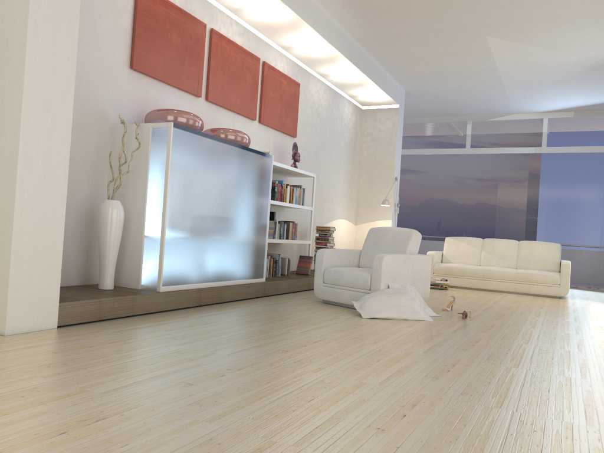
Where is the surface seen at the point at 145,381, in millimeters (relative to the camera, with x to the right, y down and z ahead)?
(-702, 699, 2353)

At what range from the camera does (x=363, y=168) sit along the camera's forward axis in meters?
9.97

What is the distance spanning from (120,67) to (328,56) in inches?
138

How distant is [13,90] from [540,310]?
18.8 ft

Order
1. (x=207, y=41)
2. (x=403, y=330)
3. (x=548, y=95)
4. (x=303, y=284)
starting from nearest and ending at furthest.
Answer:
(x=403, y=330)
(x=207, y=41)
(x=303, y=284)
(x=548, y=95)

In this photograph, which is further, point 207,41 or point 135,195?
point 207,41

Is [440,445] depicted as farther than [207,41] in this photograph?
No

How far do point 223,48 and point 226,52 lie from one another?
75mm

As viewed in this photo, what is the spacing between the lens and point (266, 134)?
6.93 m

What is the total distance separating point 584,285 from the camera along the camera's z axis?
10503mm

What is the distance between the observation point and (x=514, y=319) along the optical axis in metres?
5.24

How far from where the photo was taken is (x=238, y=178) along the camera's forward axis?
5182 mm

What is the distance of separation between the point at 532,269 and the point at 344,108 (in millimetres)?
4156

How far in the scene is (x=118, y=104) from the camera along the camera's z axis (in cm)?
465

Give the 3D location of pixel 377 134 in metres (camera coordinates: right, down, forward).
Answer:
(1.42, -1.74, 9.87)

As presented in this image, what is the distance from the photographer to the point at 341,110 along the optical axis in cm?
910

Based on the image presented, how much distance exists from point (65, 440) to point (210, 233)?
3215 mm

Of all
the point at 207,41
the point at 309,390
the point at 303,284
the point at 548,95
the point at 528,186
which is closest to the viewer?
the point at 309,390

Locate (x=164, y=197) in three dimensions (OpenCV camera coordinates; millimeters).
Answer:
(-1124, -234, 4287)

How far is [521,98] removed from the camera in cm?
1002

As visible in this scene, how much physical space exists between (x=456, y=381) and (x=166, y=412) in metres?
1.50

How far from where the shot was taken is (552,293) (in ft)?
25.9

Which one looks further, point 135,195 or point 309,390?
point 135,195
